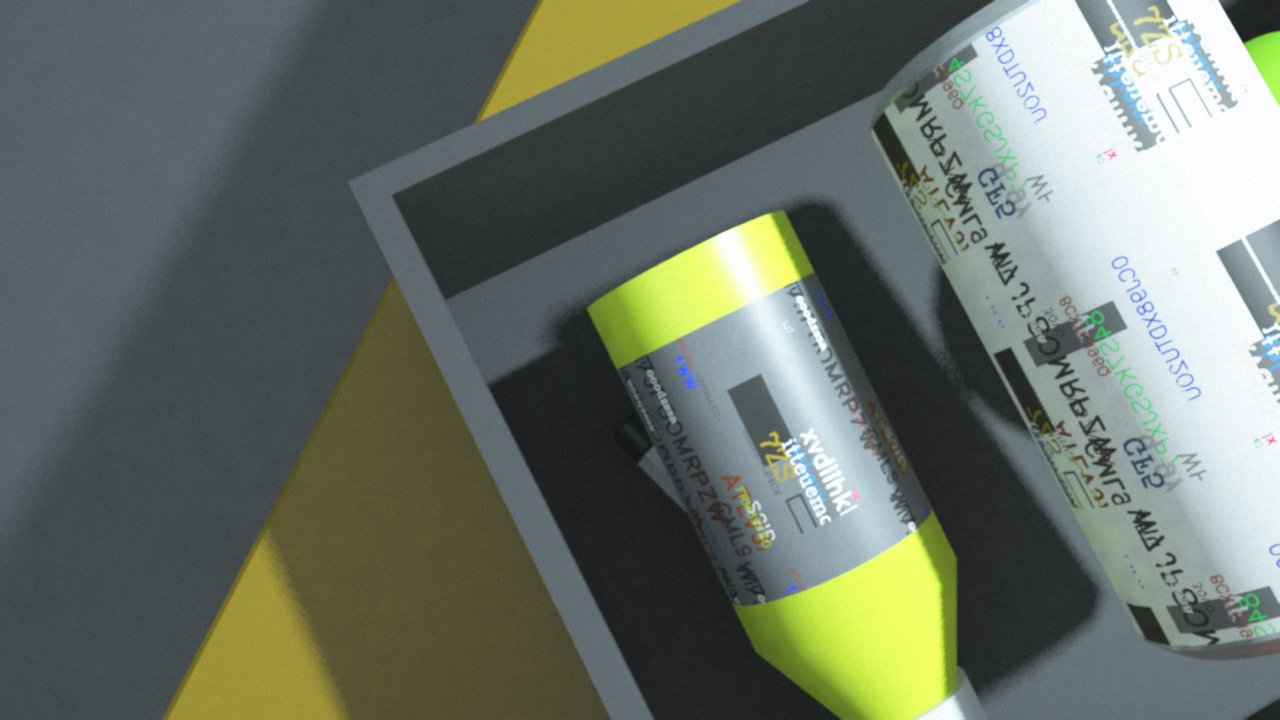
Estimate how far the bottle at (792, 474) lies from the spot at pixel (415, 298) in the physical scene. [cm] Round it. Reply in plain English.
About 8 centimeters.

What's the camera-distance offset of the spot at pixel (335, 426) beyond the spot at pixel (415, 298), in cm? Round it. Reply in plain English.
Around 7 centimeters deeper.

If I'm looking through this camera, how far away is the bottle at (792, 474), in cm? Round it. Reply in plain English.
Looks like 23 centimeters.

